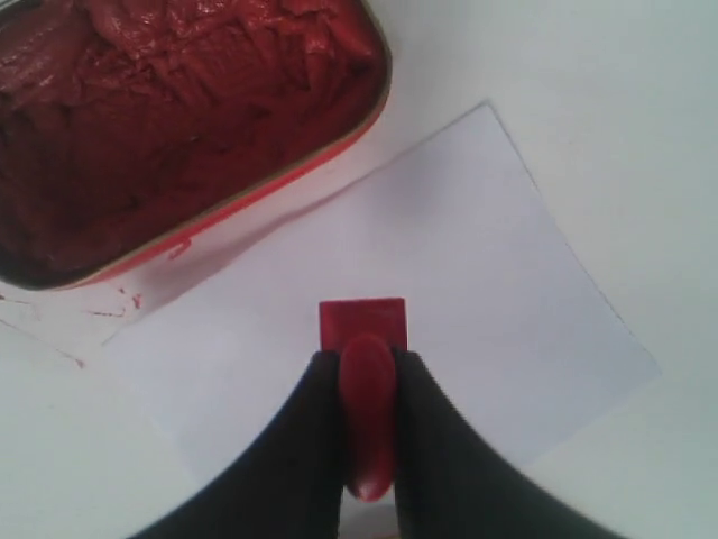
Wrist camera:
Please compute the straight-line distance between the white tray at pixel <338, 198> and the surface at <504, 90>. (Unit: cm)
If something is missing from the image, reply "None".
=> None
i need the depth for the surface at <184, 94>
(Unit: cm)
=> 17.9 centimetres
Could you estimate how far the surface at <696, 405> is from the camera, in cm?
=> 18.1 centimetres
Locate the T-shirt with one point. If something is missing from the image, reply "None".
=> None
Where in the image do you see a red stamp, and how far from the camera (in cm)? If something is missing from the image, reply "None".
=> <361, 326>, 12.5 centimetres
